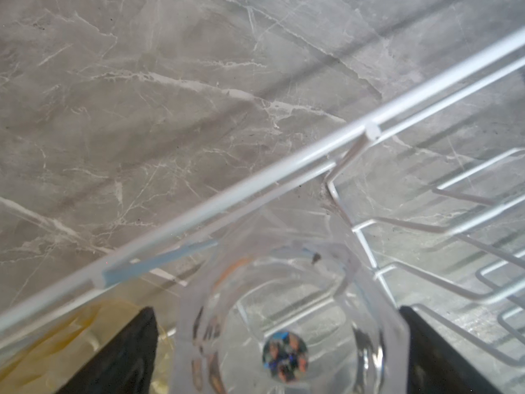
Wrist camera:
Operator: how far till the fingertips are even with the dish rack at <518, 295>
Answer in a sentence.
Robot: Only counting the approach direction, the dish rack at <518, 295> is forward of the fingertip plane by 6.2 cm.
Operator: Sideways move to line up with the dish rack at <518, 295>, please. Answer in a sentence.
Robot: The arm's lateral step to align the jaws with the dish rack at <518, 295> is 15.9 cm right.
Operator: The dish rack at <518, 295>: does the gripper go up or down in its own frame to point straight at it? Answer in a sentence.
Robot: In the gripper's own frame, pointing straight at the dish rack at <518, 295> requires the gripper to move down.
